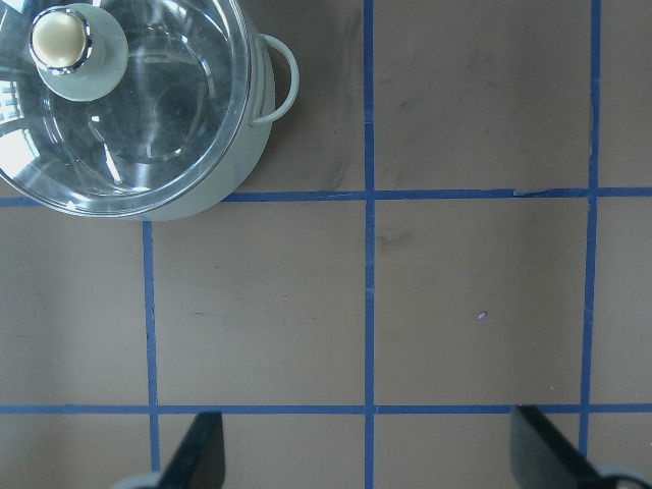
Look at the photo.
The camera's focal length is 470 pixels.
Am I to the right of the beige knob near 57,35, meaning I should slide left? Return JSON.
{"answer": true}
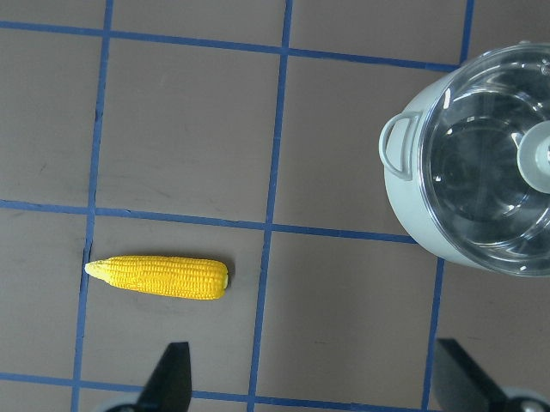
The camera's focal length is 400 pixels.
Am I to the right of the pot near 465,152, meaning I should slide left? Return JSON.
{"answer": false}
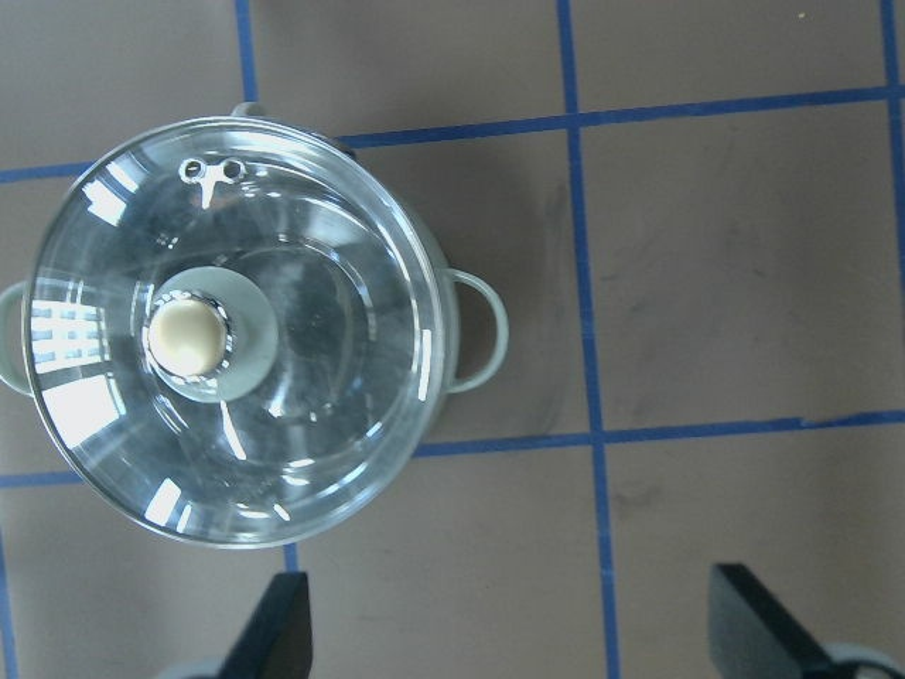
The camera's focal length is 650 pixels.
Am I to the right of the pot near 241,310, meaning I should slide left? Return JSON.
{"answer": true}
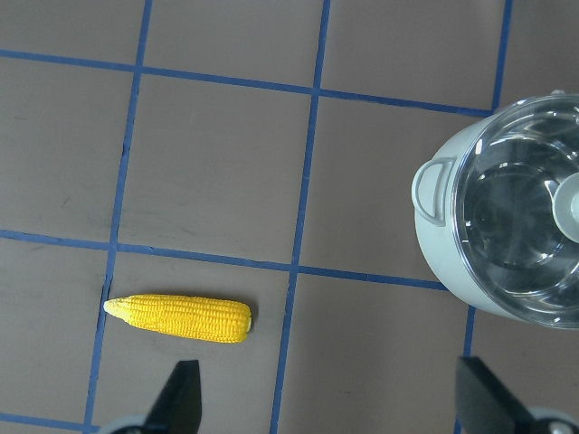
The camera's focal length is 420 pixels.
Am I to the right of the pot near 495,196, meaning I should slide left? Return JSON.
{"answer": false}
